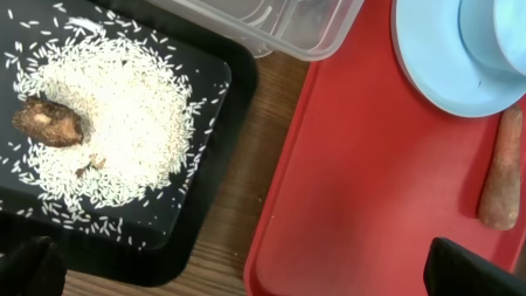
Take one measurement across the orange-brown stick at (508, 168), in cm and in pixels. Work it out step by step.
True size ≈ 11.6 cm
Endpoints: (494, 229), (522, 115)
Size in the image = √((522 - 494)² + (229 - 115)²) = 117 px
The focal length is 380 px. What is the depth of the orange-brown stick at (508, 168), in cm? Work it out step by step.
Depth = focal length × true size / size in the image = 380 × 11.6 / 117 = 37.7 cm
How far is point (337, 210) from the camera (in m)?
0.350
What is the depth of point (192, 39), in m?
0.285
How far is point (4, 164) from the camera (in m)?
0.269
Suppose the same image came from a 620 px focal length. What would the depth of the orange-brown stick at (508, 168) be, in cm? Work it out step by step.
Depth = focal length × true size / size in the image = 620 × 11.6 / 117 = 61.5 cm
